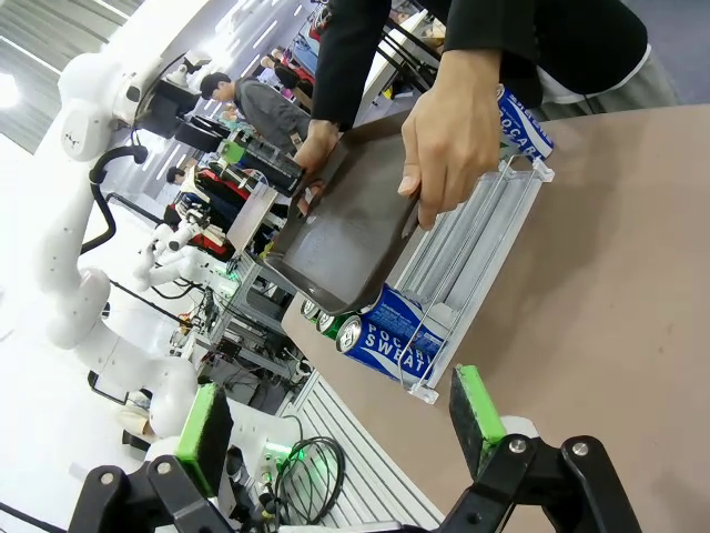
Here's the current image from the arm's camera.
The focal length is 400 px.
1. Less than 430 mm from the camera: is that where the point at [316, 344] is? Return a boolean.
false
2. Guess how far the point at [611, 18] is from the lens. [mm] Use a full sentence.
In camera coordinates, the point at [611, 18] has a depth of 488 mm.
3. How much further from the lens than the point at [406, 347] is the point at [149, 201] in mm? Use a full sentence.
Relative to the camera, the point at [149, 201] is deeper than the point at [406, 347] by 4133 mm.
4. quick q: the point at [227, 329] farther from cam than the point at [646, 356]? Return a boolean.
true
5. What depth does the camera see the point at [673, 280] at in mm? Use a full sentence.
The point at [673, 280] is at a depth of 313 mm.
